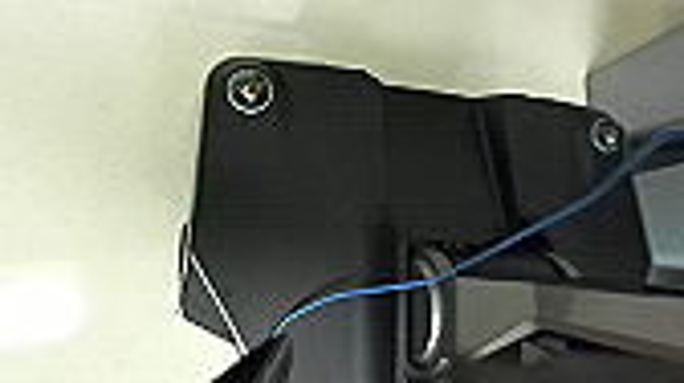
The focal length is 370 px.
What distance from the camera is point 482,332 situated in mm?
313

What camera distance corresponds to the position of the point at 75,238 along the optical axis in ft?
2.081

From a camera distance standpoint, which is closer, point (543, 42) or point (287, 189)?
point (287, 189)

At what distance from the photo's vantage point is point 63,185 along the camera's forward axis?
2.110 ft

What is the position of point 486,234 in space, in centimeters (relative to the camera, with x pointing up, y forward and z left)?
(-5.9, 51.2, -20.0)

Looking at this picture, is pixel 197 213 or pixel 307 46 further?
pixel 307 46

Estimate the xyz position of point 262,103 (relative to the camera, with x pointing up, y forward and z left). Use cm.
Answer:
(10.5, 44.2, 9.5)

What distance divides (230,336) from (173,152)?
405mm

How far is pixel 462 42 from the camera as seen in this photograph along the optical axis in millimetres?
895

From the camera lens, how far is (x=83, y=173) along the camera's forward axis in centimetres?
65.3

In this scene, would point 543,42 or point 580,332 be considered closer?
point 580,332

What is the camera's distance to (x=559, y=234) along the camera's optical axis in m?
0.513

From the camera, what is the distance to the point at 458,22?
89.9 cm

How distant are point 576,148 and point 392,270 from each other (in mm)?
371

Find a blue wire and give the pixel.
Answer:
(478, 258)

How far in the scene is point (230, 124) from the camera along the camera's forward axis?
0.437 m

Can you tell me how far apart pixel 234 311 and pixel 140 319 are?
0.353m

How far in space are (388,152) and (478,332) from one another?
10.45 inches
